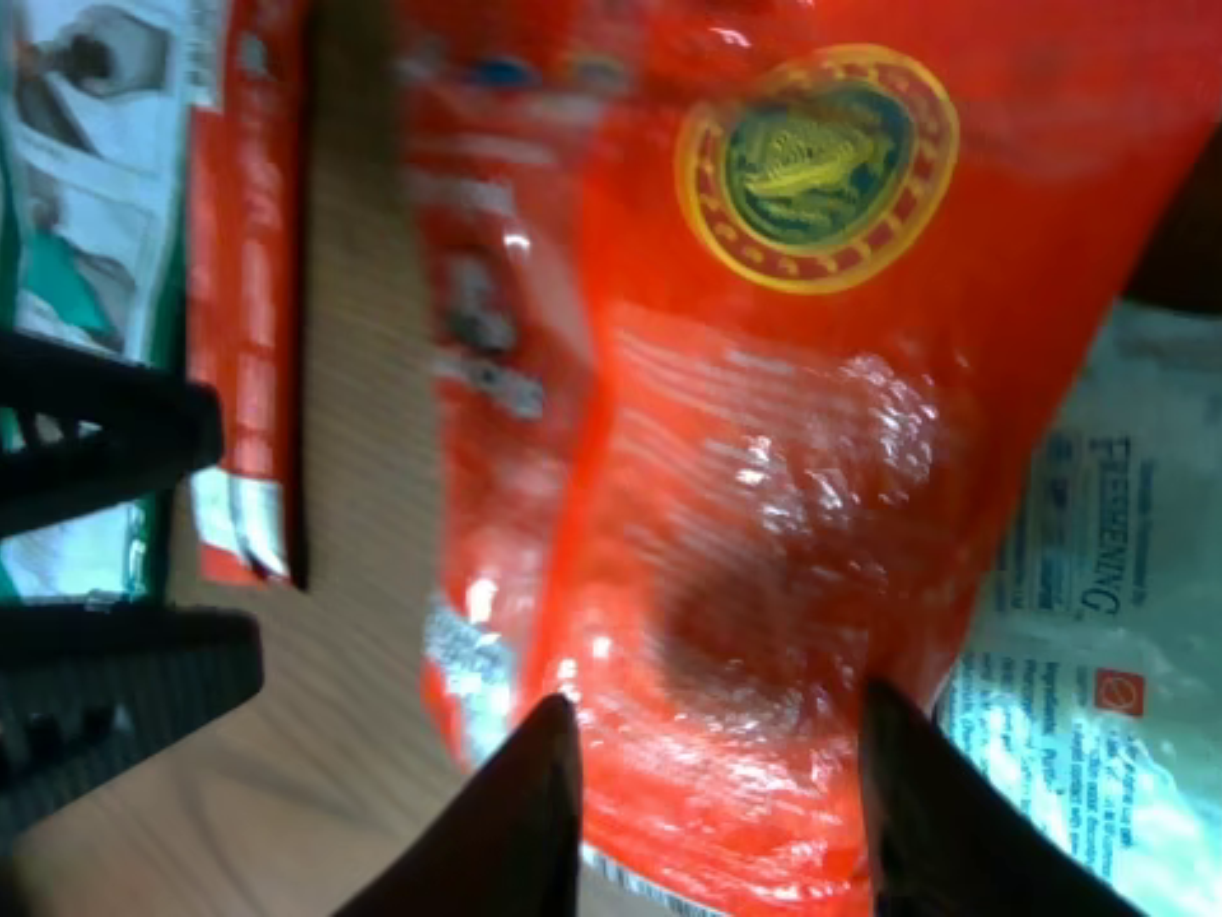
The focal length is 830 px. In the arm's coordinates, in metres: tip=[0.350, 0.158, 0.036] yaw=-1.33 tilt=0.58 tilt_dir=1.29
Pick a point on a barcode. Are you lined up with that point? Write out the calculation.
Barcode: at (612, 869)
Where the gripper would land: (738, 720)
Error right in the image ≈ -0.023 m
Error up in the image ≈ -0.032 m
Image right, in the arm's axes = (cos(yaw), sin(yaw)) = (cos(-1.33), sin(-1.33)) = (0.238, -0.971)
Image up, in the arm's axes = (-sin(yaw), cos(yaw)) = (0.971, 0.238)
Move = error right × image right + error up × image up = -0.023 × (0.238, -0.971) + (-0.032) × (0.971, 0.238) = (-0.037, 0.015) m
Target = tip + move = (0.350, 0.158) + (-0.037, 0.015) = (0.313, 0.173) m
Length of the move = √((-0.037)² + 0.015²) = 0.040 m
Lined up (within 0.02 m)? 0.040 ≥ 0.02, so no
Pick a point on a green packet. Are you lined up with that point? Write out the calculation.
Green packet: at (57, 77)
Where the gripper would land: (738, 720)
Error right in the image ≈ -0.199 m
Error up in the image ≈ 0.110 m
Image right, in the arm's axes = (cos(yaw), sin(yaw)) = (cos(-1.33), sin(-1.33)) = (0.238, -0.971)
Image up, in the arm's axes = (-sin(yaw), cos(yaw)) = (0.971, 0.238)
Move = error right × image right + error up × image up = -0.199 × (0.238, -0.971) + 0.110 × (0.971, 0.238) = (0.059, 0.219) m
Target = tip + move = (0.350, 0.158) + (0.059, 0.219) = (0.409, 0.377) m
Length of the move = √(0.059² + 0.219²) = 0.227 m
Lined up (within 0.02 m)? 0.227 ≥ 0.02, so no
